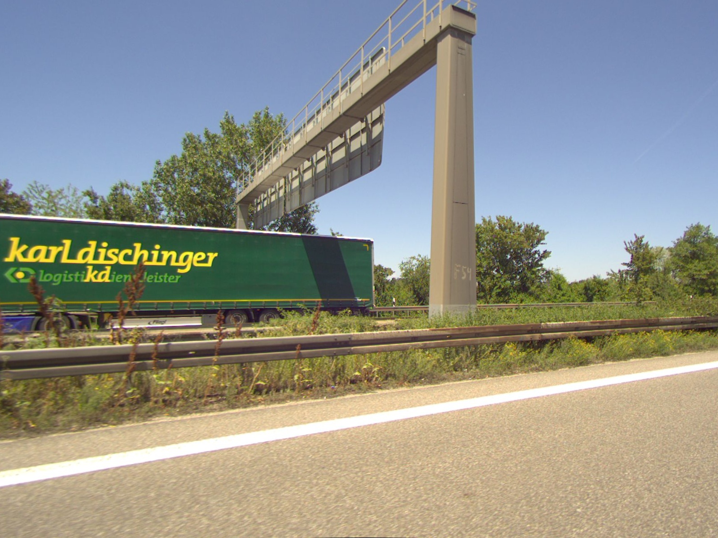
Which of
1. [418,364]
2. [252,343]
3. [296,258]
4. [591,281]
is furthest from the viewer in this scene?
[591,281]

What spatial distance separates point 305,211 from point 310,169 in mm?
14009

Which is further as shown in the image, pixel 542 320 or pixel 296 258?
pixel 296 258

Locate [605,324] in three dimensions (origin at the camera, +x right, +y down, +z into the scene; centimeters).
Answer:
(520, 112, 925)

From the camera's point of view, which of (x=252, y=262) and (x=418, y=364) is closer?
(x=418, y=364)

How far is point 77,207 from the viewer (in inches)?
1147

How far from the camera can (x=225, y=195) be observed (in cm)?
2887

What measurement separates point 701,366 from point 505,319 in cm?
335

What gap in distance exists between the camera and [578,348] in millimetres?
8373

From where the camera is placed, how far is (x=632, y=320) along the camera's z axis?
9.84 meters

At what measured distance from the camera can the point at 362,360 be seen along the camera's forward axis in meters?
6.43

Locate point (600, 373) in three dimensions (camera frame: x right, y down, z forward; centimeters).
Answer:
(388, 162, 703)

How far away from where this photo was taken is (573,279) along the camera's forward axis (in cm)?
4849

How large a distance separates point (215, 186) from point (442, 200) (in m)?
22.1

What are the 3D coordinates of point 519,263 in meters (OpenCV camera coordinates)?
(15.18, -0.52, 41.53)

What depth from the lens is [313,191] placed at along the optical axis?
59.1 ft

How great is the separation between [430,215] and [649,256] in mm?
56642

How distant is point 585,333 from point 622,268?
5573 centimetres

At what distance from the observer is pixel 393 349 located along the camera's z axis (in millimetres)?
7211

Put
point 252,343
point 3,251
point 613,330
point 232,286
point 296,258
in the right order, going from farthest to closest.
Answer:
point 296,258, point 232,286, point 3,251, point 613,330, point 252,343

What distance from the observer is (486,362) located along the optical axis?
7.57 meters

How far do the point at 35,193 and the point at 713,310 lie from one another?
33.6 m
